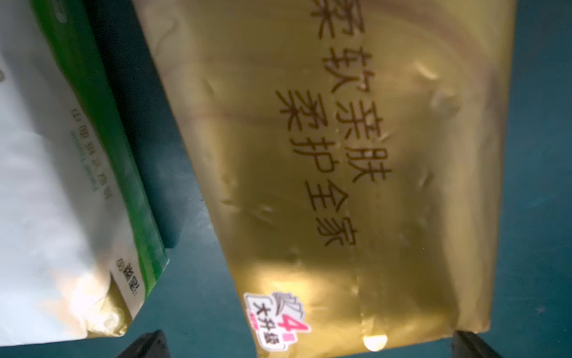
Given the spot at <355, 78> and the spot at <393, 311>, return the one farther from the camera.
spot at <393, 311>

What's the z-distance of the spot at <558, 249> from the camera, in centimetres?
16.8

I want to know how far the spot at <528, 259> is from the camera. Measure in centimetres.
17.2

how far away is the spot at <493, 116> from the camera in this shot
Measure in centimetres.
7.2

